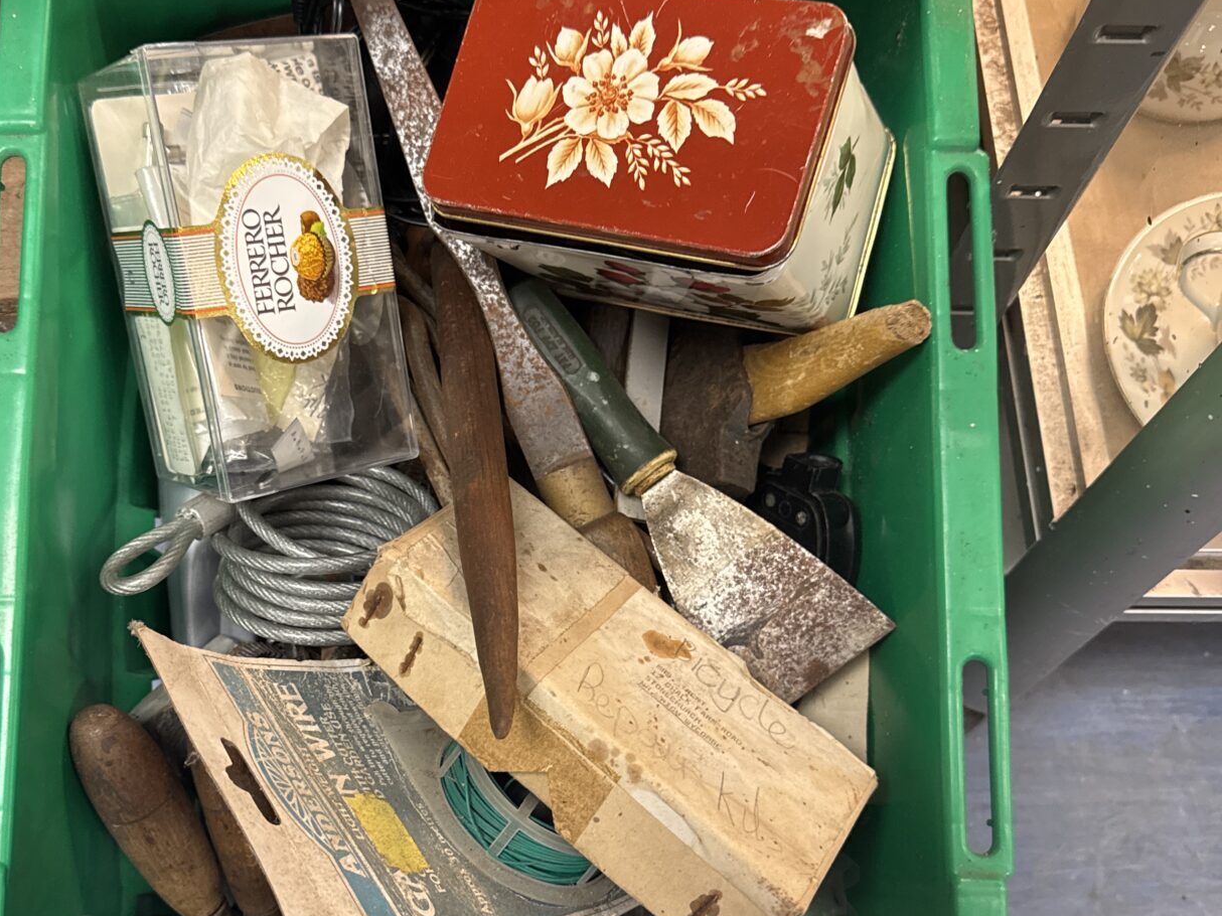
The range from the camera to the cardboard box located at (625,728) is 651 millimeters.
The longest measurement of the cardboard box located at (625,728) is around 209 millimeters.
In reality, the cardboard box located at (625,728) is 92 millimeters wide.
Judging from the image, the clear plastic box located at (252,261) is about 190 millimeters long.
